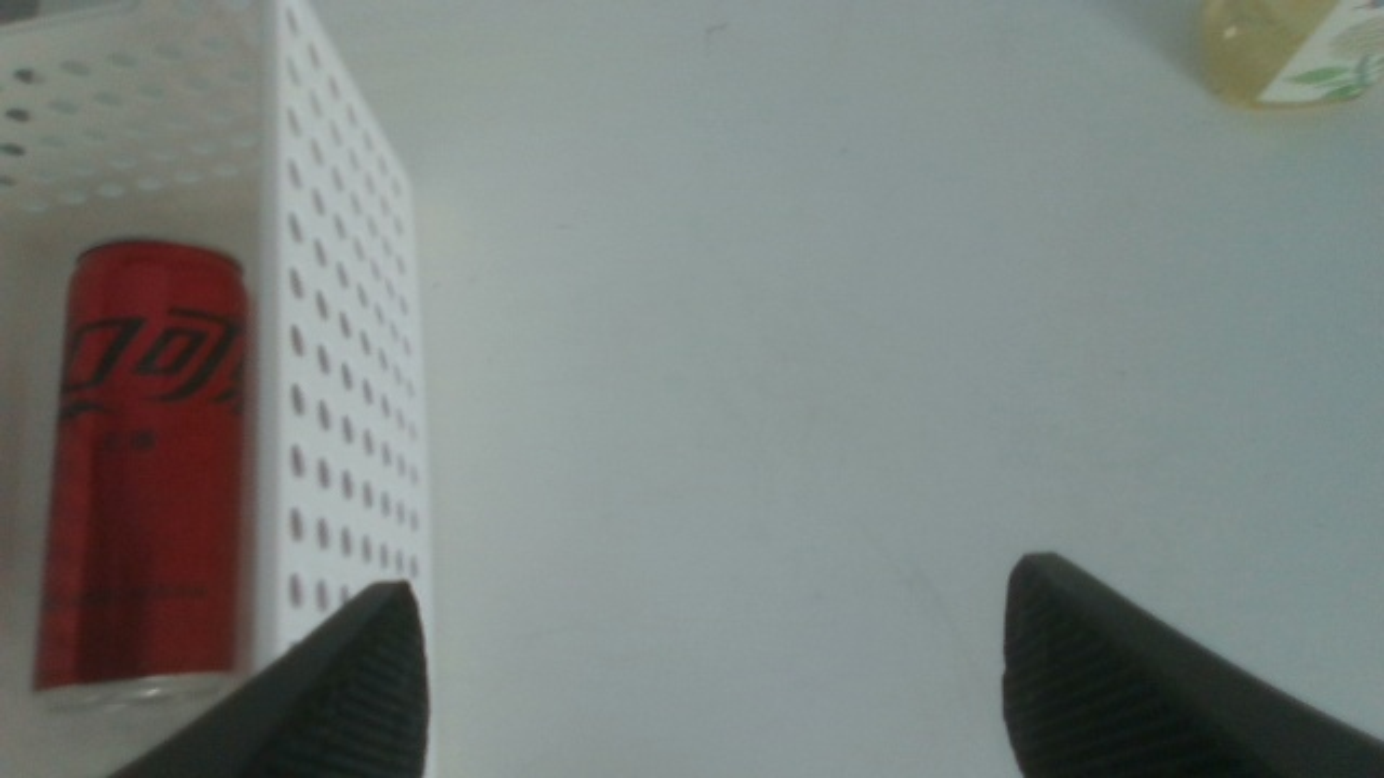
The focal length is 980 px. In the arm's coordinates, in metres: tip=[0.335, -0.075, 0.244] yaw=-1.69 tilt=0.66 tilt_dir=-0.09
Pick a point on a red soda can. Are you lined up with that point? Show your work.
Red soda can: at (150, 463)
Spot straight below the gripper: (728, 669)
Error right in the image ≈ -0.172 m
Error up in the image ≈ 0.064 m
Image right, in the arm's axes = (cos(yaw), sin(yaw)) = (cos(-1.69), sin(-1.69)) = (-0.119, -0.993)
Image up, in the arm's axes = (-sin(yaw), cos(yaw)) = (0.993, -0.119)
Move = error right × image right + error up × image up = -0.172 × (-0.119, -0.993) + 0.064 × (0.993, -0.119) = (0.084, 0.163) m
Target = tip + move = (0.335, -0.075) + (0.084, 0.163) = (0.419, 0.088) m
Distance to move = √(0.084² + 0.163²) = 0.183 m
Lined up (within 0.02 m)? 0.183 ≥ 0.02, so no
